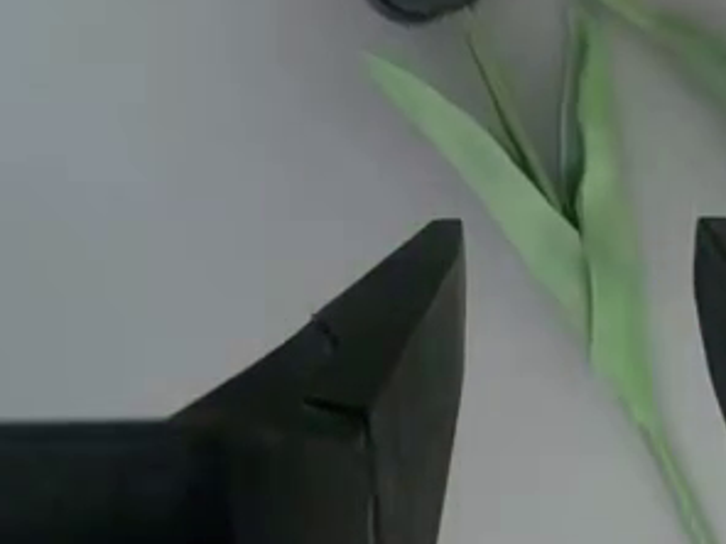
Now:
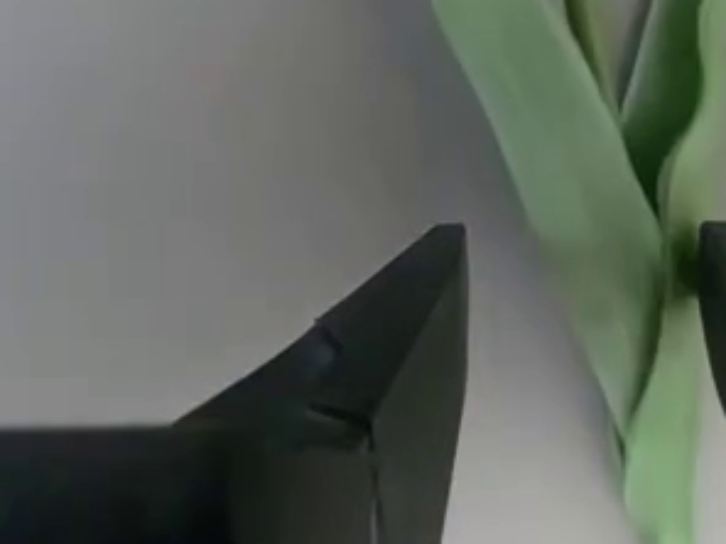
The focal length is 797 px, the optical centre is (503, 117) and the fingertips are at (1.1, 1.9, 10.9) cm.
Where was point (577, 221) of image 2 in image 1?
[538, 245]
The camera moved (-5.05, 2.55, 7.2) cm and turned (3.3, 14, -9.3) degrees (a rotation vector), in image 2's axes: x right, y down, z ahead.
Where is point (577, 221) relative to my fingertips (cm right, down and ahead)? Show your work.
In image 1: (538, 245)
Lens distortion: small
With the camera's turn undone = (538, 245) rotated by (-3.3, -14, 9.3) degrees = (315, 284)
Parallax in x = 315 - 577 = -262 px
Pixels from centre = 315 - 503 = -188 px
Depth = (focal length * move right - pixels from centre * move ahead) / parallax = (797 * (-5.05) - (-188) * 7.2) / (-262) = (-4024.85 - (-1353.6)) / (-262) = -2671.25 / (-262) = 10.2 cm
Right of the camera = (x - centre x) * depth / focal length = (577 - 503) * 10.2 / 797 = 0.9 cm
Down from the camera = (y - centre y) * depth / focal length = (221 - 117) * 10.2 / 797 = 1.3 cm
From the fingertips = (right, down, depth) - fingertips = (0.9, 1.3, 10.2) - (1.1, 1.9, 10.9) = (-0.2, -0.6, -0.7) cm
Between the fingers? yes
